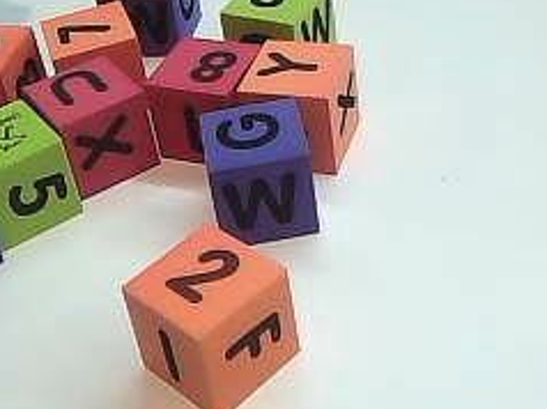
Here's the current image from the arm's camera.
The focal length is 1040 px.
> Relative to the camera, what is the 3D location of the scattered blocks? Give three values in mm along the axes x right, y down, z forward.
(-73, -28, 553)
